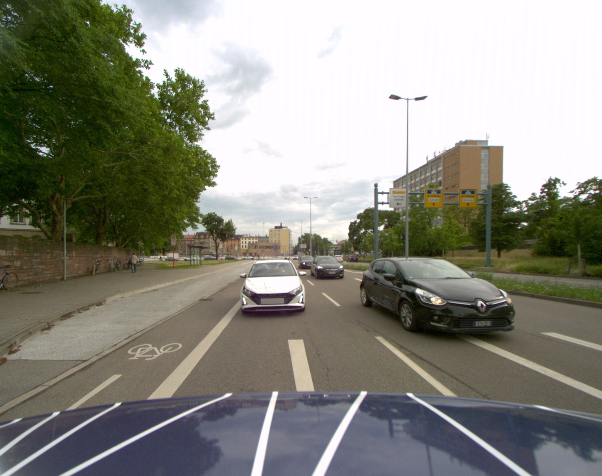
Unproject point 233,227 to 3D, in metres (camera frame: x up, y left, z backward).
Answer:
(2.34, 16.08, -60.62)

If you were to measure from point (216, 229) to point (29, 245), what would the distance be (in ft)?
152

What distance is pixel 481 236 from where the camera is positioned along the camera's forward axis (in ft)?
132

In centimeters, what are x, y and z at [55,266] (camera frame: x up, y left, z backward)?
(-154, 1324, -1279)

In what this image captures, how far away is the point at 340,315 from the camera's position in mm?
7166

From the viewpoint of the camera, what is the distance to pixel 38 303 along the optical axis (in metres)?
7.69

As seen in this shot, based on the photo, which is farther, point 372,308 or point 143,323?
point 372,308

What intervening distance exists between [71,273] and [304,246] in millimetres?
60934

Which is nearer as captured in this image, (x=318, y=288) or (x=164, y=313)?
(x=164, y=313)

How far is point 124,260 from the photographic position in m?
25.1

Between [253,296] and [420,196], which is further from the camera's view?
[420,196]

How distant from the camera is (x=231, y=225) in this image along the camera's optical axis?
6018 centimetres

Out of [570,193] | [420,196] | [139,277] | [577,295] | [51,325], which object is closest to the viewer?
[51,325]

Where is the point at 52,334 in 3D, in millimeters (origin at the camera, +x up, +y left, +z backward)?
(-2161, 5614, -5205)

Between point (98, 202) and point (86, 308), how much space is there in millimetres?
17759

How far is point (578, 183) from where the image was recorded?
34791mm

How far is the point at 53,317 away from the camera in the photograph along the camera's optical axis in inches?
244

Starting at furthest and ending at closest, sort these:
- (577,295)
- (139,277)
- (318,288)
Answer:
(139,277), (318,288), (577,295)

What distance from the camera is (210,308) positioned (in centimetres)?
850

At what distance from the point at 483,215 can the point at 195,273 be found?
40737 mm

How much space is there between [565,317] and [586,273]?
16.0 m

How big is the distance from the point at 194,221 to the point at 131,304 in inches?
855

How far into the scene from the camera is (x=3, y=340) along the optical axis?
4.40 m
